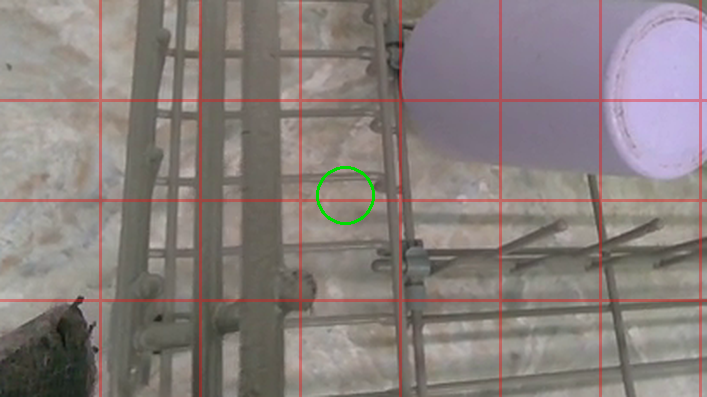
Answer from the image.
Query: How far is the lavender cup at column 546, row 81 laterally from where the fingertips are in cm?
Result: right: 4.7 cm
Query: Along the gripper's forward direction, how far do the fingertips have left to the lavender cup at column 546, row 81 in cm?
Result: around 14.6 cm
